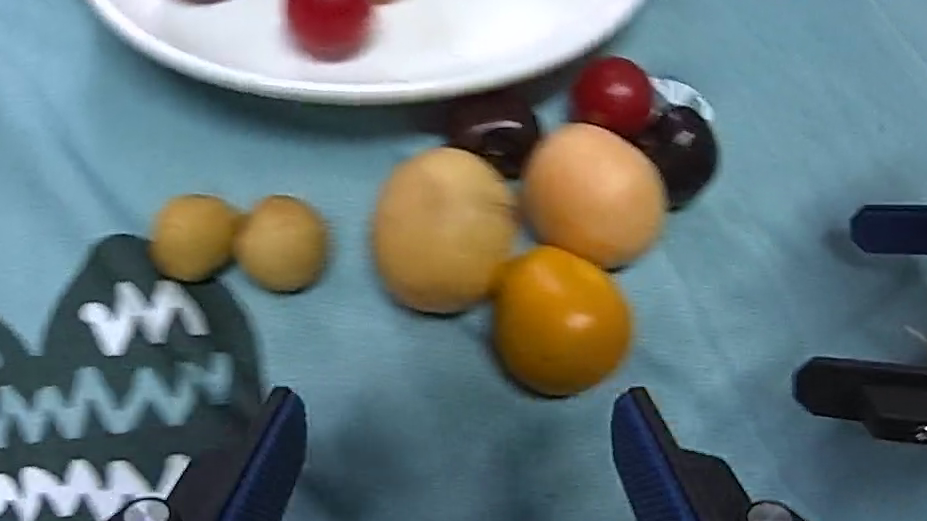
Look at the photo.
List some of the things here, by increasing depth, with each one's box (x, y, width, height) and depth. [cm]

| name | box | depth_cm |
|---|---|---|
| beige round fruit | [372, 147, 147, 167] | 15.5 |
| orange fruit | [492, 246, 141, 151] | 15.6 |
| beige round fruit | [150, 195, 91, 87] | 16.4 |
| beige round fruit | [233, 196, 96, 97] | 16.6 |
| beige round fruit | [522, 123, 145, 147] | 16.9 |
| dark purple fruit | [634, 106, 85, 103] | 19.0 |
| dark purple fruit | [445, 91, 96, 89] | 19.1 |
| red fruit | [571, 57, 83, 80] | 19.9 |

